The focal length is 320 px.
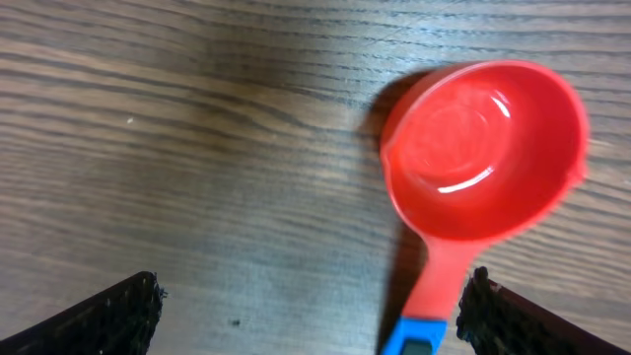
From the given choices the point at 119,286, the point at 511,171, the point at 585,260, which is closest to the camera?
the point at 119,286

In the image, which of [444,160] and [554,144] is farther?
[444,160]

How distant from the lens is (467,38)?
12.4cm

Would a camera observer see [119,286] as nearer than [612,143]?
Yes

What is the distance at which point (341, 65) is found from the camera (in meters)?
0.127

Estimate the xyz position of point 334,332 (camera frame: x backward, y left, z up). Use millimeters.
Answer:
(-160, -9, -78)

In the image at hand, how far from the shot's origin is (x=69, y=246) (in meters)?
0.149

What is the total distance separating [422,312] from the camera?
0.439ft

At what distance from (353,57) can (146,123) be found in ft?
0.294

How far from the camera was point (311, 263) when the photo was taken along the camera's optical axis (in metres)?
0.150

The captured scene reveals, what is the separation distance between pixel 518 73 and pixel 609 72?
63 mm

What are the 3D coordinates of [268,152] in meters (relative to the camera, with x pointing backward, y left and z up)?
(-0.136, 0.020, 0.011)

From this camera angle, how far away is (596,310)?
156 mm

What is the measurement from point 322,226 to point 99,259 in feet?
0.353

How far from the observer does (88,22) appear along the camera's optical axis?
0.405 ft

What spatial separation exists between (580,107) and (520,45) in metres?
0.041

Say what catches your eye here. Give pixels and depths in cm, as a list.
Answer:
- orange-red scoop (483,148): 12.9 cm

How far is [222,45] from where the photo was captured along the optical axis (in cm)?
12.5
